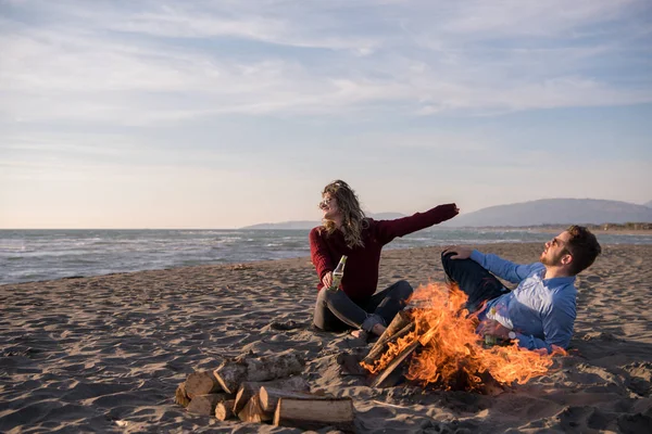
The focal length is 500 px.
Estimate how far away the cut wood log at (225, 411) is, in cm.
357.6
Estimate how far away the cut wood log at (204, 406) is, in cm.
370.1
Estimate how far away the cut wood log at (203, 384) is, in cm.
379.5
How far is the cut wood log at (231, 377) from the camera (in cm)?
377.1
